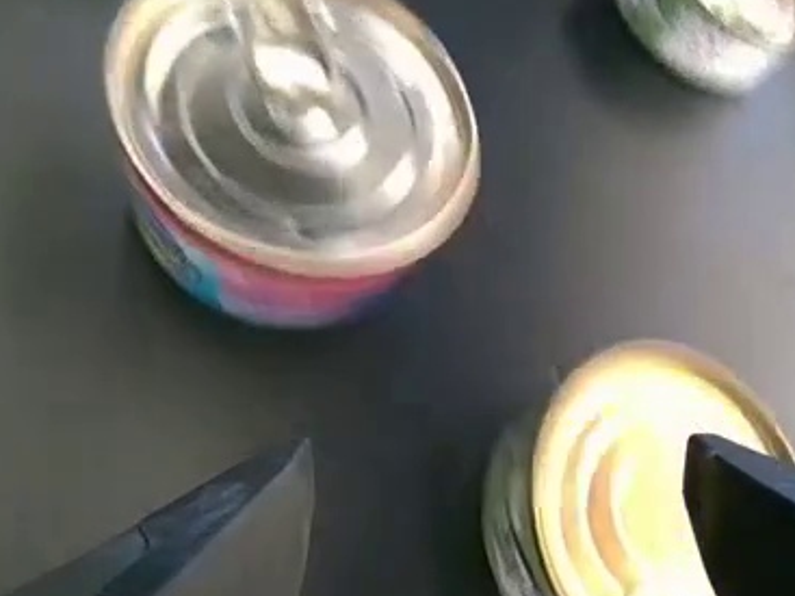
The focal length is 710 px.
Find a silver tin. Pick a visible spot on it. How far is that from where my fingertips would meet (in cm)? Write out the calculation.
Where the fingertips would meet: pixel (512, 467), depth ≈ 10.9 cm
Silver tin: pixel (293, 135), depth ≈ 15.3 cm
Forward = object depth - fingertip depth = 15.3 - 10.9 = 4.4 cm
Right of the fingertips ≈ -4.3 cm
Down from the fingertips ≈ -6.4 cm
Total distance = √(forward² + right² + down²) = √(4.4² + (-4.3)² + (-6.4)²) = 8.9 cm
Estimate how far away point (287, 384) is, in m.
0.181
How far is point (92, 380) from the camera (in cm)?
16.4
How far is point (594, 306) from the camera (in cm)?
22.6
